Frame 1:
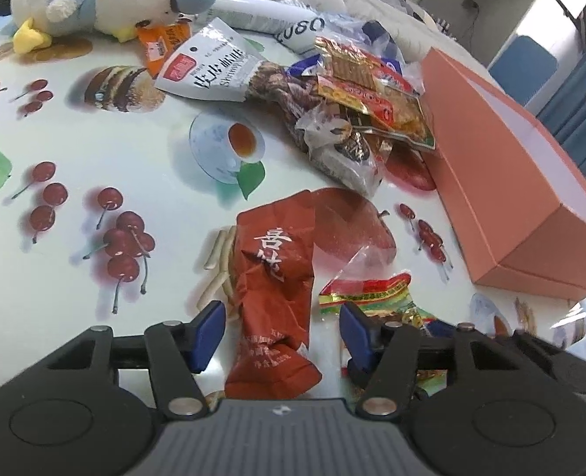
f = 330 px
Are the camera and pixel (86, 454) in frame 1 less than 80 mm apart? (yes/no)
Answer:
Yes
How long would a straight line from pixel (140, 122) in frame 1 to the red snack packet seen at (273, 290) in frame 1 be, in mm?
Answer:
192 mm
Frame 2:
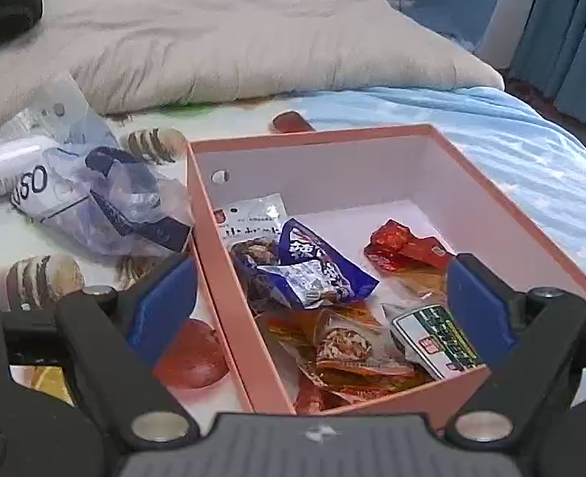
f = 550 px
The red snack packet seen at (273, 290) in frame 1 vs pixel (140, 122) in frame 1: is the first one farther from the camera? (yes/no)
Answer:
No
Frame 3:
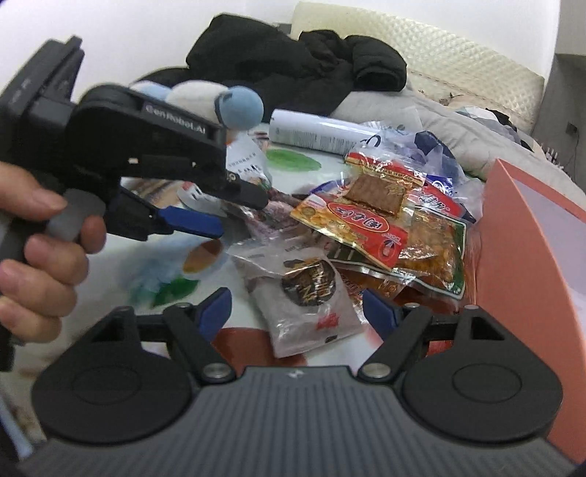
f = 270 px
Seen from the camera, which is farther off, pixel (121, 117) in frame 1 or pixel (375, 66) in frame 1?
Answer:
Pixel (375, 66) in frame 1
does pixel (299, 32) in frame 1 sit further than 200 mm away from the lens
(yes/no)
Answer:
Yes
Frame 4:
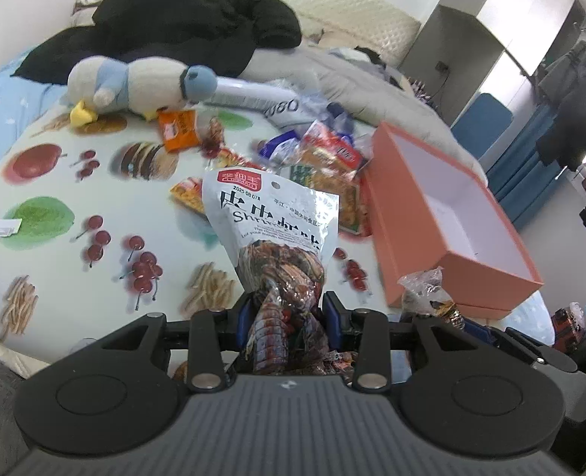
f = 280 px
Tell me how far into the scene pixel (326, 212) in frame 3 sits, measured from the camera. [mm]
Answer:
232 mm
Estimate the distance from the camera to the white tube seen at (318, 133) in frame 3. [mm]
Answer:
426 mm
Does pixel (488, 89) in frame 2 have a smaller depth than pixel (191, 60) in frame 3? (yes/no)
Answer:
No
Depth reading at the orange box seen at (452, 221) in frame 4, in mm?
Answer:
594 mm
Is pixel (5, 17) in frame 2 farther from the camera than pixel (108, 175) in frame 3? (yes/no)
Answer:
Yes
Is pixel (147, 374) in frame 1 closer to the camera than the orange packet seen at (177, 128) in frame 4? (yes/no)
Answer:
Yes
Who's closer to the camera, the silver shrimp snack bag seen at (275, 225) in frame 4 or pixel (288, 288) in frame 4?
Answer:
Pixel (288, 288) in frame 4
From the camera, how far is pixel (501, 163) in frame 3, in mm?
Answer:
244 mm
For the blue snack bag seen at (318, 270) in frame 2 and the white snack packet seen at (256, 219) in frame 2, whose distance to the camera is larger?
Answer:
The white snack packet
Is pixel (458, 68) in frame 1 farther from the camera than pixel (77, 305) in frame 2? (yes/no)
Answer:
Yes
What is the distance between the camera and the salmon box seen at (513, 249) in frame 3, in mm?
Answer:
154 mm
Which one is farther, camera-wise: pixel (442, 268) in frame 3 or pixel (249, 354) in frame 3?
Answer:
Pixel (442, 268) in frame 3
